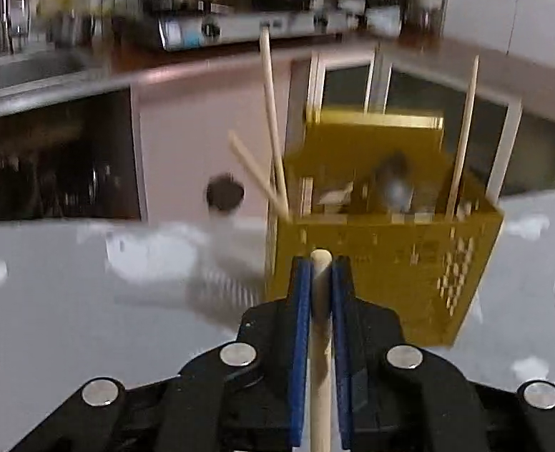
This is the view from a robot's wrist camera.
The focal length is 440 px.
larger camera distance pixel (x=230, y=320) or pixel (x=357, y=246) = pixel (x=230, y=320)
pixel (x=353, y=396) z distance from camera = 7.5 cm
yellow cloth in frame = 0
camera depth of the perforated yellow plastic utensil basket near (x=385, y=251) = 27.1 cm
